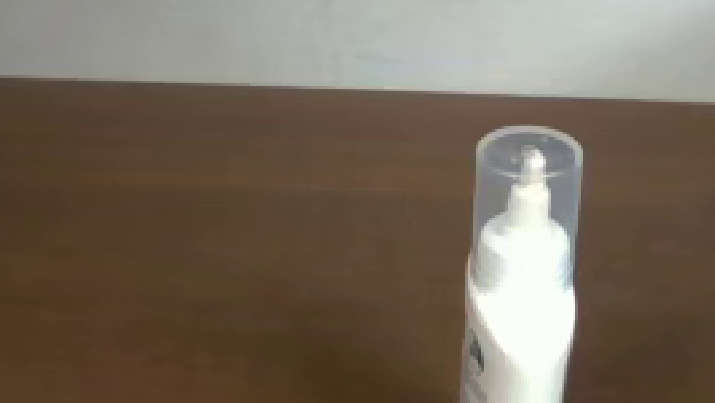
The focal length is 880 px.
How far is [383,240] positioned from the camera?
456mm

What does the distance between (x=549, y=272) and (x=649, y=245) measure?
0.228m

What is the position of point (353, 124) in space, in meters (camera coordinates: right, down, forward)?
(-0.002, -0.050, 0.576)

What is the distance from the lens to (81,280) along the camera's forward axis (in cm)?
42.8

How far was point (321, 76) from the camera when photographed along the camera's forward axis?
62.5 centimetres

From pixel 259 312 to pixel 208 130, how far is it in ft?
0.645

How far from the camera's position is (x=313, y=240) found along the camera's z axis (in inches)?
17.96

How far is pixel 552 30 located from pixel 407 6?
0.101m

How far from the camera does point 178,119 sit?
23.01 inches

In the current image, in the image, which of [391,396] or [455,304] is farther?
[455,304]

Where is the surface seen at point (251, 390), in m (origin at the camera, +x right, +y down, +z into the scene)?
(-0.043, 0.077, 0.360)

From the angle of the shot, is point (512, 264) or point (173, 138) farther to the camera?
point (173, 138)

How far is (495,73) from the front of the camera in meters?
0.612

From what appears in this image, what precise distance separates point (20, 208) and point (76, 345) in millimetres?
131

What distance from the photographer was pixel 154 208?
1.591 feet

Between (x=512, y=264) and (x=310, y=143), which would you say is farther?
(x=310, y=143)

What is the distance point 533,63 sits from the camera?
0.605 meters

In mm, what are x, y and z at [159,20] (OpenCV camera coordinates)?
(-135, -125, 614)

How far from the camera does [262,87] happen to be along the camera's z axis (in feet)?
2.067

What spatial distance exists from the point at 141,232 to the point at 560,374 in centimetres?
28.0

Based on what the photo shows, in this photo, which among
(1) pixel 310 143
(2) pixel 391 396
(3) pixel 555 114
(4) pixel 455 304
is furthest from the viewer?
(3) pixel 555 114

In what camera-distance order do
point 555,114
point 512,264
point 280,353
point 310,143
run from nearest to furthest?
point 512,264 → point 280,353 → point 310,143 → point 555,114

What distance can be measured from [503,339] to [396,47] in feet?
1.304
